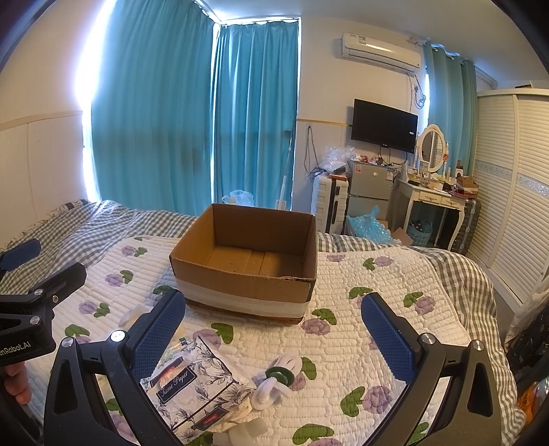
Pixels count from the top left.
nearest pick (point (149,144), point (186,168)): Point (149,144)
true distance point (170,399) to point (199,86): 87.2 in
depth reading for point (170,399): 5.3 in
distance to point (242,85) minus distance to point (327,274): 55.7 in
